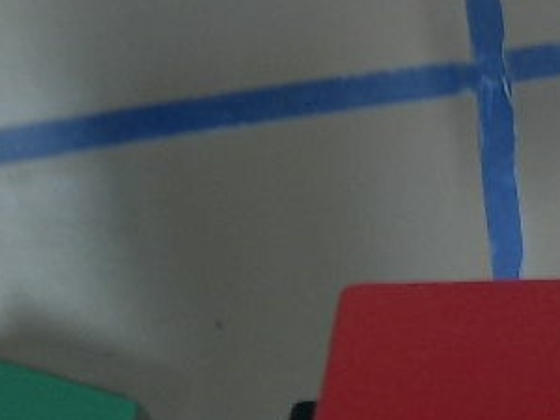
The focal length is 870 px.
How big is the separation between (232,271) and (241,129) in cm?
4.2

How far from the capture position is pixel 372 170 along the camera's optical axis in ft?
0.800

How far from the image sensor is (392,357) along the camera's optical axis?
126mm

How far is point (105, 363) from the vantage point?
26.7cm

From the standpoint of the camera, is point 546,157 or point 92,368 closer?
point 546,157

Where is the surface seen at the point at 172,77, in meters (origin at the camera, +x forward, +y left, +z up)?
(0.240, 0.029, 0.036)

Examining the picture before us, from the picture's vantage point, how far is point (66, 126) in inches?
9.72

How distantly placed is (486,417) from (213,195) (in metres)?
0.149

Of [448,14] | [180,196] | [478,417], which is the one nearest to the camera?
[478,417]

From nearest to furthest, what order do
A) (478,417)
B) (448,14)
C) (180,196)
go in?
(478,417) < (448,14) < (180,196)

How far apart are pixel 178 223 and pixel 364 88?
0.214 feet

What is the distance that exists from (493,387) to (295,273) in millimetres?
140

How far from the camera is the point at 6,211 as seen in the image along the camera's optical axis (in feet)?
0.839

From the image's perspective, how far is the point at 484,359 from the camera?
12.3cm

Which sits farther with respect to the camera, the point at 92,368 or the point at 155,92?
the point at 92,368

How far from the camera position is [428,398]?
0.379 ft

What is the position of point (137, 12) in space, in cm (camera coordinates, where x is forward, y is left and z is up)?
(23.6, 3.8, 5.3)

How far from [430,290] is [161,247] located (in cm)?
12.5

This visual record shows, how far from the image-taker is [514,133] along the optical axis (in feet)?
0.779

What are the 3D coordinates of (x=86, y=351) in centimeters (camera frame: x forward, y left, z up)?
(26.7, 5.5, -4.1)

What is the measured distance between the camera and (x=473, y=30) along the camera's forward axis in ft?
0.754

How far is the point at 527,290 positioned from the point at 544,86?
10.8cm

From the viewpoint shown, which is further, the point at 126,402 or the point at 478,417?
the point at 126,402
